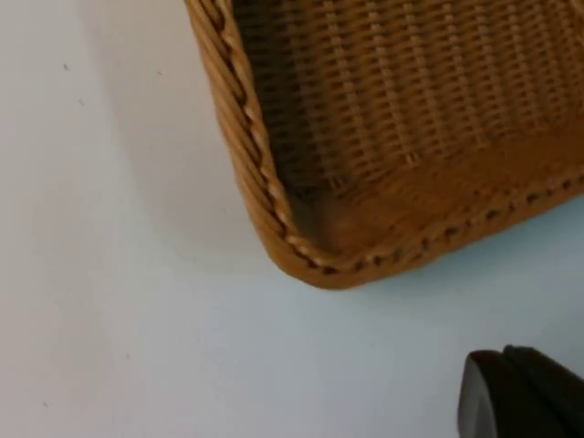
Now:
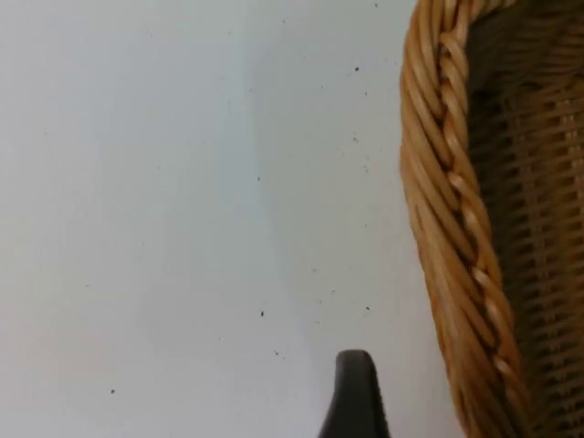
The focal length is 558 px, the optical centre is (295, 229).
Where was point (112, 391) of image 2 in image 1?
out of view
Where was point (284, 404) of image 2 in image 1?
[92, 144]
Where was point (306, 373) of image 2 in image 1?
[110, 122]
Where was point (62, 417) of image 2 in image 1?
out of view
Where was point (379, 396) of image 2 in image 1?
on the gripper
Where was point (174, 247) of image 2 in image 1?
out of view
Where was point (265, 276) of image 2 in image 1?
[70, 40]
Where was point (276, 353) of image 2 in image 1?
[84, 104]
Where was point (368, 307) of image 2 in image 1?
[161, 76]
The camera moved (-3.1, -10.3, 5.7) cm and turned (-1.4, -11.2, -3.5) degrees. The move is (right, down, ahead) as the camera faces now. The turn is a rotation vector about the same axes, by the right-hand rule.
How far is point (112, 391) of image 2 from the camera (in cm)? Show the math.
Same point in image 1: out of view, so can't triangulate
Depth ≈ 17.7 cm
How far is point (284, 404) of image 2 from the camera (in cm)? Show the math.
Same point in image 1: (92, 144)
Lens distortion: small
Corrected for the turn = (92, 144) rotated by (1.4, 11.2, 3.5) degrees = (214, 126)
Shift in y = 126 − 404 = -278 px
Pixels from centre = 126 − 229 = -103 px
Depth = (focal length × move down − pixels from centre × move ahead) / shift = (558 × (-10.3) − (-103) × 5.7) / (-278) = (-5747.4 − (-587.1)) / (-278) = -5160.3 / (-278) = 18.6 cm
